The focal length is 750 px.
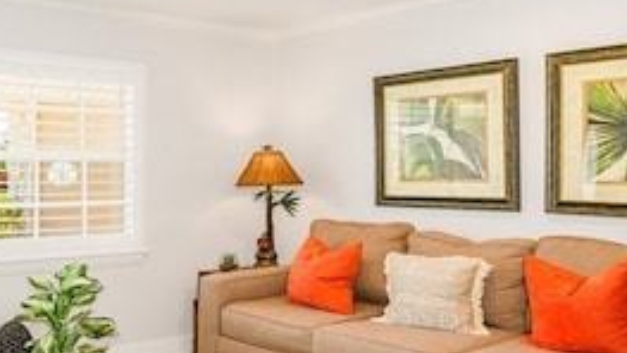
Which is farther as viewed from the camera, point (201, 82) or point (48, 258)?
point (201, 82)

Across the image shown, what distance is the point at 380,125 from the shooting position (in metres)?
4.91

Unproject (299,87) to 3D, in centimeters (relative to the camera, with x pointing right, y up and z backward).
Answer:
(-13, 63, -544)

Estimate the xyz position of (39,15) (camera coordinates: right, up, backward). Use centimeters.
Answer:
(-164, 97, -430)

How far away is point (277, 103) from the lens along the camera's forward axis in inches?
219

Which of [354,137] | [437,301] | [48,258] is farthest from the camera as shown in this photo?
[354,137]

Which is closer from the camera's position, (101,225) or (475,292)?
(475,292)

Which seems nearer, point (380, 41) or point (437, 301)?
point (437, 301)

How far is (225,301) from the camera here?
4.26 meters

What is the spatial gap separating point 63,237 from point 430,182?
2.27 meters

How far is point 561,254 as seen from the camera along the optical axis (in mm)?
3725

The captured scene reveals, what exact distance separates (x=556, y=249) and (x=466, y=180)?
2.86 ft

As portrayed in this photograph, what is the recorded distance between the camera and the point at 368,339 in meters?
3.50

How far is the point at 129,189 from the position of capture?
477cm

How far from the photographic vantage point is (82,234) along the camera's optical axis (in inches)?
179

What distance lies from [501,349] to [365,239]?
129 cm

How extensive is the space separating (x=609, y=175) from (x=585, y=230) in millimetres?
303

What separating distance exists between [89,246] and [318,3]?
6.79 feet

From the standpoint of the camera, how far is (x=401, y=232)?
4.42m

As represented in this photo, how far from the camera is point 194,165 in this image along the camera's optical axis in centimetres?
509

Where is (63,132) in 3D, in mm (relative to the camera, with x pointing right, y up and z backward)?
(-1554, 276, -4455)

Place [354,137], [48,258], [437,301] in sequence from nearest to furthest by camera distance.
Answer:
1. [437,301]
2. [48,258]
3. [354,137]

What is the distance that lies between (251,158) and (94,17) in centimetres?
141
